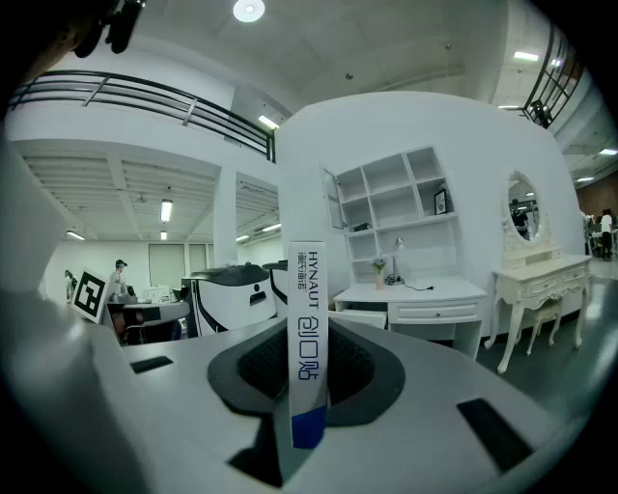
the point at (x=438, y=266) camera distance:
106.0 centimetres
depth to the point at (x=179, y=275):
475.3 centimetres
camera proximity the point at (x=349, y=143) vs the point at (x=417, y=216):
The point at (x=417, y=216)
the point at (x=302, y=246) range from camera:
9.0 centimetres
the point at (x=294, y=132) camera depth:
220.9 centimetres
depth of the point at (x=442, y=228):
104.1 centimetres
